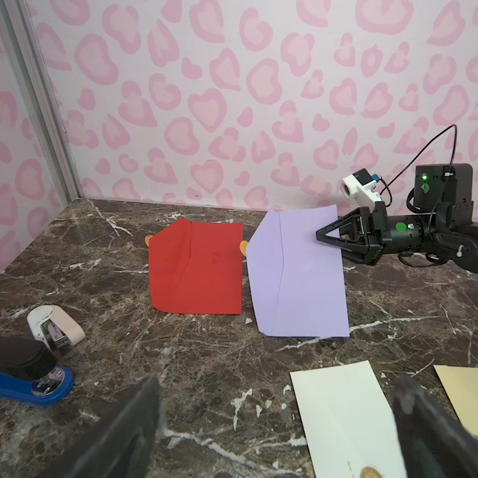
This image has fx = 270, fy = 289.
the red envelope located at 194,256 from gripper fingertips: 39 centimeters
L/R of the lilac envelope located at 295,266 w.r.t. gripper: right
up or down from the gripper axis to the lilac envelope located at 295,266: down
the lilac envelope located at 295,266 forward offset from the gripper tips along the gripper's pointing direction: 29 centimeters
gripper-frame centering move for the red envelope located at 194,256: left by 14 centimeters, then down by 15 centimeters
